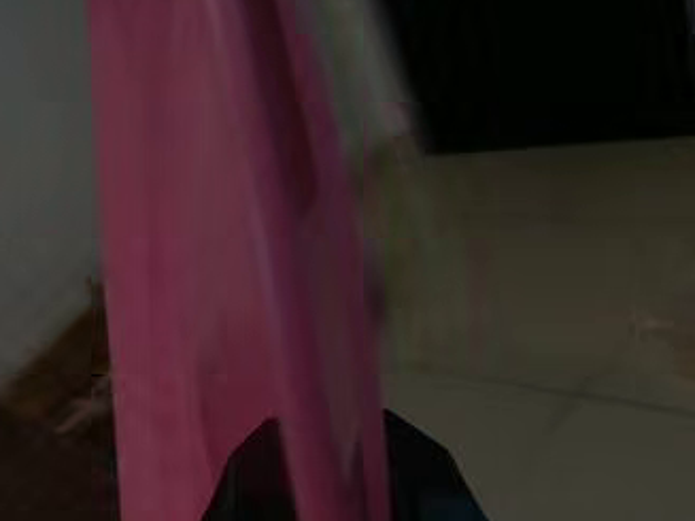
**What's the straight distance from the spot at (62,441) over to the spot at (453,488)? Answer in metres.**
Looks like 0.41 metres.

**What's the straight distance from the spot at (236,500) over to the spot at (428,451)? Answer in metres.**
Looks like 0.02 metres.

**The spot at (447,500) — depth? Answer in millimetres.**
The camera is 79 millimetres from the spot at (447,500).

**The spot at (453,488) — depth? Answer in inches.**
About 3 inches.

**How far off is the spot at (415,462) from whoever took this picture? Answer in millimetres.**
Somewhere near 82 millimetres.

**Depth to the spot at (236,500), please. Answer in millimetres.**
Roughly 76 millimetres from the viewpoint.

